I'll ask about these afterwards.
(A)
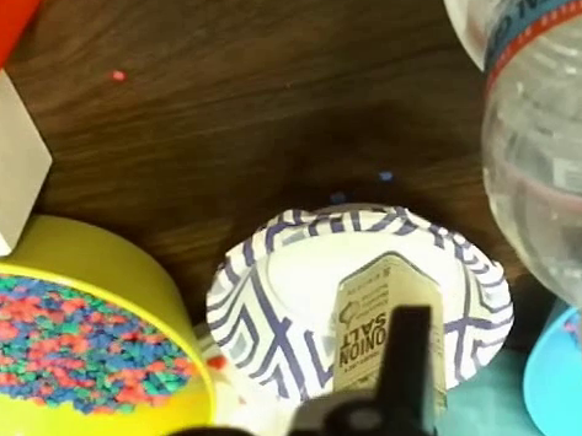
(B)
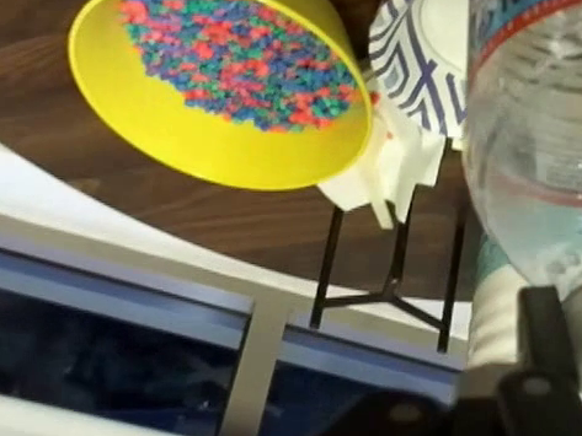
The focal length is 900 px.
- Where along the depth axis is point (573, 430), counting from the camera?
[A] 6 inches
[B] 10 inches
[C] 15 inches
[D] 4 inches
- D
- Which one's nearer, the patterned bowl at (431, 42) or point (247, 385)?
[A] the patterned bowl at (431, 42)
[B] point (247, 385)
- A
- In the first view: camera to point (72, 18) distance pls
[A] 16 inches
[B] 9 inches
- A
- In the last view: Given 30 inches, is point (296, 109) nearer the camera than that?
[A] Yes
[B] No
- A
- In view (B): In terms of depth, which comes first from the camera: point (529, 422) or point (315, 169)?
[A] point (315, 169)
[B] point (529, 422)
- B
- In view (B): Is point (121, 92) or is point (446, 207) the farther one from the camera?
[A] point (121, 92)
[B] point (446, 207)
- B
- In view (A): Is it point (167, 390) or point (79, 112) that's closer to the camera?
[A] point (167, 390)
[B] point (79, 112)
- B
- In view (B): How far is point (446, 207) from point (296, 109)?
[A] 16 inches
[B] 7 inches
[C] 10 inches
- B
